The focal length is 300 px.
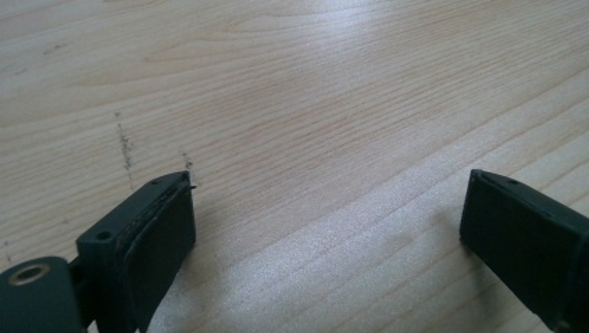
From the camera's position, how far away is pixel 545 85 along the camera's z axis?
0.126m

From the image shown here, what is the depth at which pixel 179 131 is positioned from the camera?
12.2cm

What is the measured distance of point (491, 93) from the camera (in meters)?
0.125

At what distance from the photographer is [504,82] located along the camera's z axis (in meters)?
0.128

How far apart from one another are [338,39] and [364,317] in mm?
118

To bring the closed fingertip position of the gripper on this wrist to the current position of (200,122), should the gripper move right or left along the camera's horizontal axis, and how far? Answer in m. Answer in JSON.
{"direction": "left", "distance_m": 0.048}

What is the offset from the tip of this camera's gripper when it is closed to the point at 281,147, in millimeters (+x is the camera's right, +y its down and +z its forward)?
(-15, -15, 3)

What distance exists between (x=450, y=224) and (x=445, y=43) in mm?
87

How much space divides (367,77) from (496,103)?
0.054m

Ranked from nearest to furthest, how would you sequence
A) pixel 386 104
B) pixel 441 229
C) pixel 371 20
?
pixel 441 229 → pixel 386 104 → pixel 371 20

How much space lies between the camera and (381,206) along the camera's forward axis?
0.343ft

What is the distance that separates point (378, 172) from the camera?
0.110m

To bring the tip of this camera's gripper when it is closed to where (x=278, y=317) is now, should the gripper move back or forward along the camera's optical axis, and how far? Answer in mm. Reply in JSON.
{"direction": "back", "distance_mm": 23}

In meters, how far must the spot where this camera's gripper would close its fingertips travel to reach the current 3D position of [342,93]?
0.042

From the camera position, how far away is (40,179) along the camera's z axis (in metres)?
0.114

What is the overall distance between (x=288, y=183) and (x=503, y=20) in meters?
0.135

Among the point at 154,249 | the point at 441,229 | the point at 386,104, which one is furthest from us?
the point at 386,104

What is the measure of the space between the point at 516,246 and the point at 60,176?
0.148m

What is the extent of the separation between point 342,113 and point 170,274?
0.085 meters

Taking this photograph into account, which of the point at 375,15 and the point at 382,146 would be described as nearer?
the point at 382,146

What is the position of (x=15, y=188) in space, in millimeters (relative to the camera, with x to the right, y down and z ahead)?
(-105, 8, 112)

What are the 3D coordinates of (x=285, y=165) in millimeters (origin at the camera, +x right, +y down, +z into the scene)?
(-3, 0, 113)

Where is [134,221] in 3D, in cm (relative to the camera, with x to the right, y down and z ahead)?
(-3.4, 1.1, 6.3)

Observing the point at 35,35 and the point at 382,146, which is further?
the point at 35,35

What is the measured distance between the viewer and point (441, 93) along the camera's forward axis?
4.96 inches

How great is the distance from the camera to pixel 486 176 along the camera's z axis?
7.8 centimetres

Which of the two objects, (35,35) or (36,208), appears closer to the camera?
(36,208)
